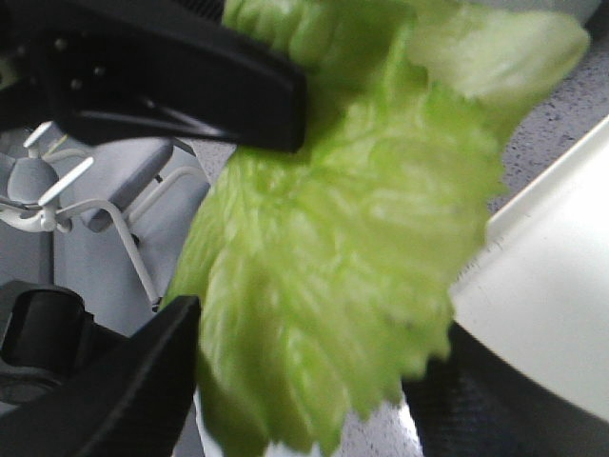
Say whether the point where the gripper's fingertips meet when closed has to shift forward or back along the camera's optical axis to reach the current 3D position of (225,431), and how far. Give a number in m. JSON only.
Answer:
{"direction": "back", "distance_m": 0.027}

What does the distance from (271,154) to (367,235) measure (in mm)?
41

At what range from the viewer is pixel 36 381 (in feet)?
1.34

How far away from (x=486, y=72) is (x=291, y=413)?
0.08 m

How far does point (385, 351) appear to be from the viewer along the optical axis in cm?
7.7

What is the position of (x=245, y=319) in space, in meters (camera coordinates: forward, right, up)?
(0.099, -0.012, -0.022)

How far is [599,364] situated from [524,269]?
0.204ft

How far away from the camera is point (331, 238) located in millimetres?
91

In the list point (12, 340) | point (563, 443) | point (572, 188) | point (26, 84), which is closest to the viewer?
point (563, 443)

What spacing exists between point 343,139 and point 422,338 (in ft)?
0.15

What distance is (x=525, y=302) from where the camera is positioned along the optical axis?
0.27 metres

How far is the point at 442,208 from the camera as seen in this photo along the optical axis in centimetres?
8.1

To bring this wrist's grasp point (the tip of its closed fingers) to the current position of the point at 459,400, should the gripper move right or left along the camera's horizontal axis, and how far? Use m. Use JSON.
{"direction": "right", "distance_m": 0.027}

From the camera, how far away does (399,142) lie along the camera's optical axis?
9.1 cm

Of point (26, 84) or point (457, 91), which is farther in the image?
point (26, 84)

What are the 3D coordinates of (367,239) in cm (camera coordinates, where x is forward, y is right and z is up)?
(8.6, 1.2, -0.5)

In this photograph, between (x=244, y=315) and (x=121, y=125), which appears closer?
(x=244, y=315)

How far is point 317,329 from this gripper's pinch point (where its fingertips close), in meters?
0.04

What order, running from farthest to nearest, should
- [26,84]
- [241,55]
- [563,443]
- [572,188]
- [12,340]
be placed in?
[12,340]
[572,188]
[26,84]
[241,55]
[563,443]

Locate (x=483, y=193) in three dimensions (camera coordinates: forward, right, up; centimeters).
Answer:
(8.3, 3.2, 0.3)

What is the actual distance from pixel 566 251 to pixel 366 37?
0.727ft

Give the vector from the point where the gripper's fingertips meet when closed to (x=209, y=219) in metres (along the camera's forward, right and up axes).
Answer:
(0.009, -0.026, 0.028)

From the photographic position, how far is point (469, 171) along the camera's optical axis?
85 mm

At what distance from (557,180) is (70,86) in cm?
27.7

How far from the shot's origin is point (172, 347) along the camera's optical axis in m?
0.09

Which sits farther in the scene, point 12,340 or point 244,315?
point 12,340

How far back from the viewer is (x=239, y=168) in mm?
123
